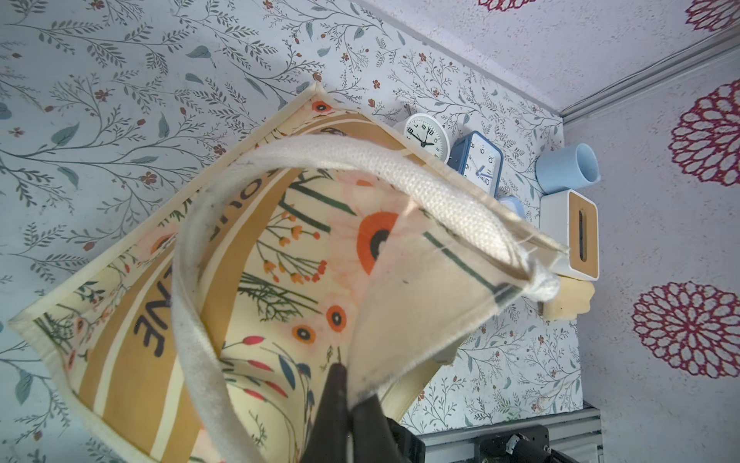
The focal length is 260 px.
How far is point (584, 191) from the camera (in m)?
0.721
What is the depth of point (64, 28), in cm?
30.2
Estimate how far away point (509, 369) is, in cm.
51.0
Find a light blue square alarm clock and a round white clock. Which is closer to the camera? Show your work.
Light blue square alarm clock: pixel (476, 156), depth ≈ 50.0 cm
Round white clock: pixel (422, 129), depth ≈ 43.8 cm
Compare the depths: 43.8 < 50.0
Closer: round white clock
